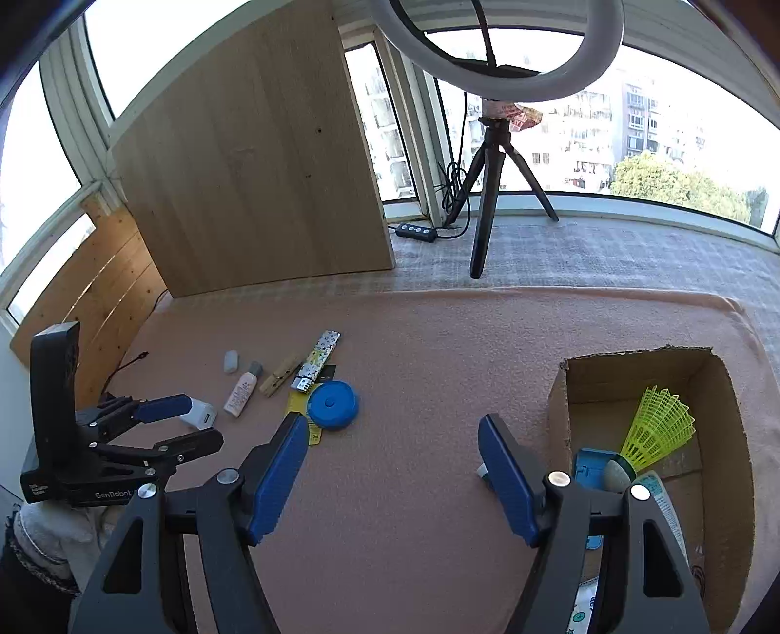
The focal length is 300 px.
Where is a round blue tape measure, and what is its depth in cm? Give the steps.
Location: (331, 408)
Edges: (315, 423), (351, 387)
Size in the image = sqrt((351 - 315)^2 + (423 - 387)^2) = 51 px
Real size: about 4.8 cm
Distance from the camera = focal length * real size / size in the image = 300 * 4.8 / 51 = 28.2 cm
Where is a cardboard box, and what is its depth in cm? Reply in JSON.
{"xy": [597, 390], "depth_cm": 20.4}
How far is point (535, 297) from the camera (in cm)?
31.1
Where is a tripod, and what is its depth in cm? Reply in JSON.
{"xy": [488, 157], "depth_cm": 29.3}
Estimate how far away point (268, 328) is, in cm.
39.6
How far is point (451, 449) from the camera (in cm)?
23.5
